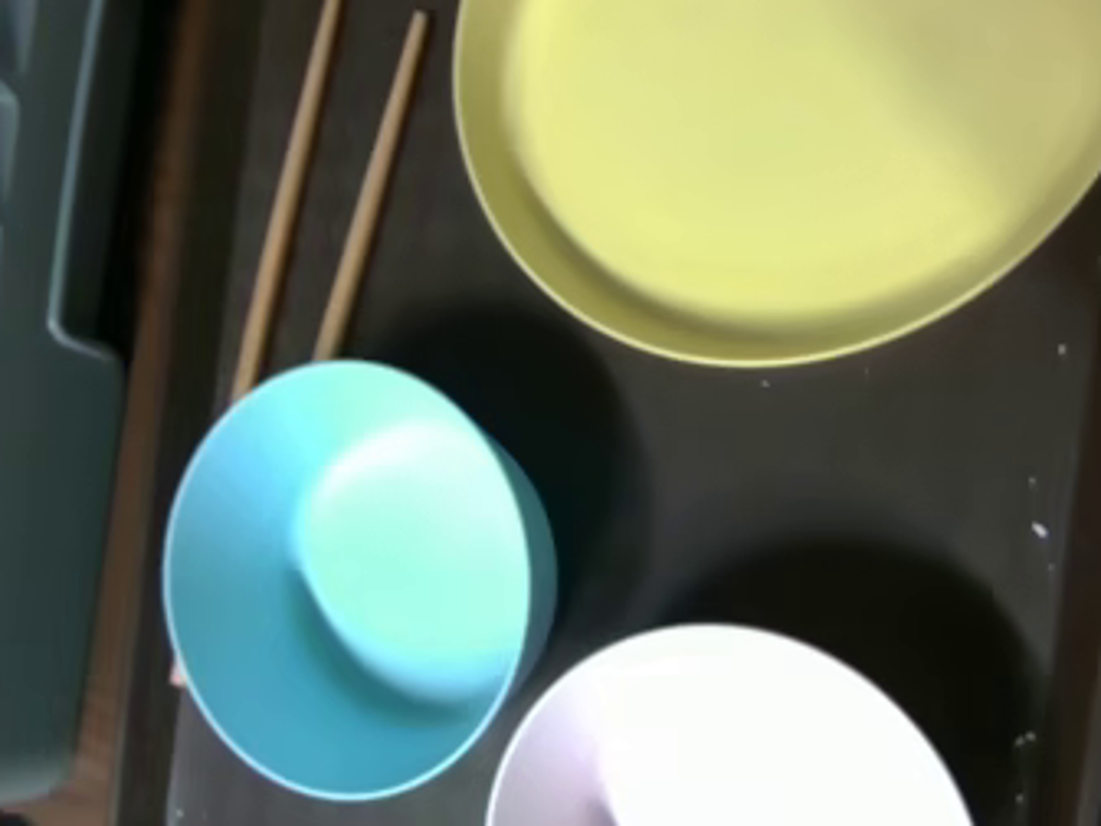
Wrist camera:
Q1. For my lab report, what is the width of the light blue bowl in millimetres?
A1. 116 mm

